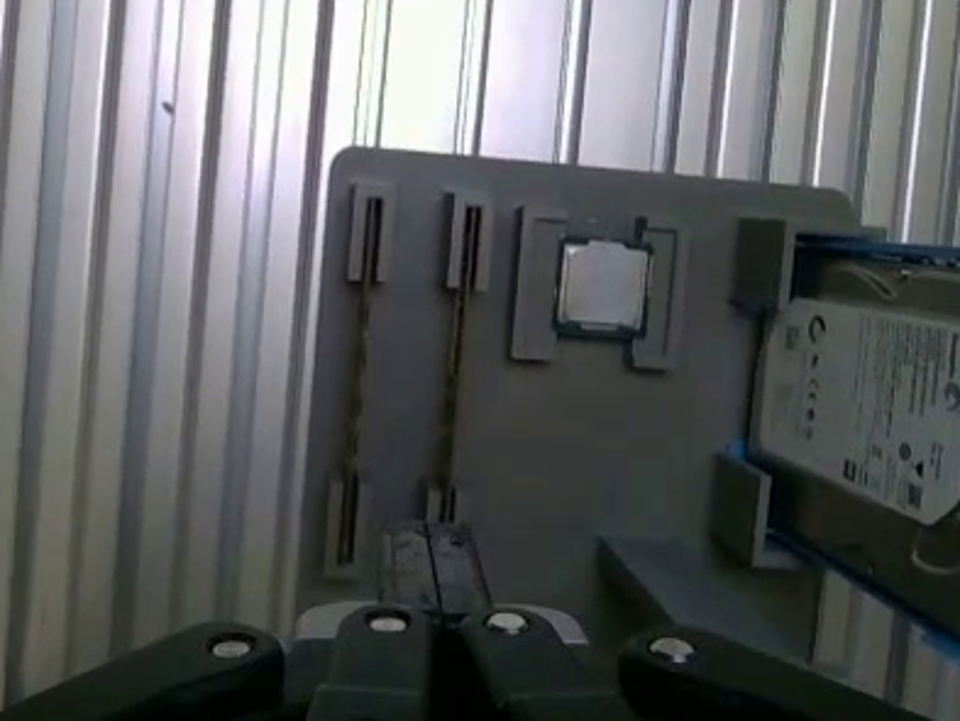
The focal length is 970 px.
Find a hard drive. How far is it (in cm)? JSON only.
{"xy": [917, 438], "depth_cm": 27.9}
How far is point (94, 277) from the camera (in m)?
0.370
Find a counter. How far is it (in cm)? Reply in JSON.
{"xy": [64, 270], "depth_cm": 36.9}
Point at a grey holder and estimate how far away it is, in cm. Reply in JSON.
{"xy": [550, 465], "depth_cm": 37.4}
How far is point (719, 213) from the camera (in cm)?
37.3
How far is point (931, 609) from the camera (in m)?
0.267
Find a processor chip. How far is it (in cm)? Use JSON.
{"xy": [599, 287], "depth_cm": 36.1}
